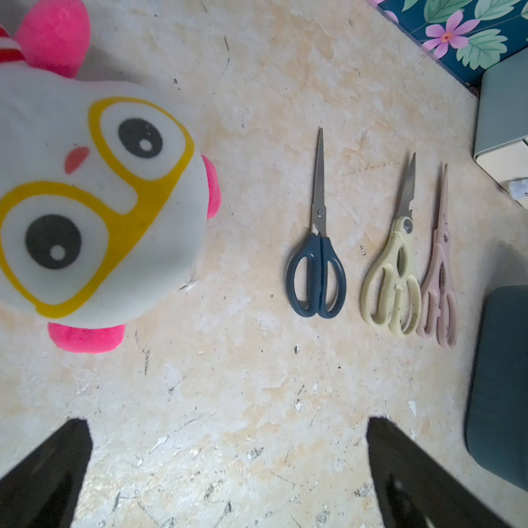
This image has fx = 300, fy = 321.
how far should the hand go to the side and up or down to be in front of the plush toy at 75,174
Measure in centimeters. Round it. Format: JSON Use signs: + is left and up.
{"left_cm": 6, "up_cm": 7}

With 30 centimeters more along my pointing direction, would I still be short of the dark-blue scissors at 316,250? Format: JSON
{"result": false}

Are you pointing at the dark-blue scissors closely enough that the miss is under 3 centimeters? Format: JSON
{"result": false}

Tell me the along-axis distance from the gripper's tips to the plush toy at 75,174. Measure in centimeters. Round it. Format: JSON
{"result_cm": 6}

